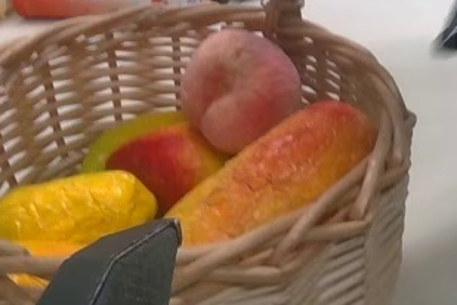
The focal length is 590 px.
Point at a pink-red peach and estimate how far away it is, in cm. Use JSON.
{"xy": [240, 80], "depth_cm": 23.3}
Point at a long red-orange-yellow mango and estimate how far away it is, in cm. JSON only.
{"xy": [318, 144], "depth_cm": 18.1}
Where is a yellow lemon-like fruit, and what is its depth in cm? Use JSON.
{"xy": [82, 208], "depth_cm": 23.1}
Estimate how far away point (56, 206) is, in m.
0.227
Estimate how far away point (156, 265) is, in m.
0.089
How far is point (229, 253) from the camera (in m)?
0.141
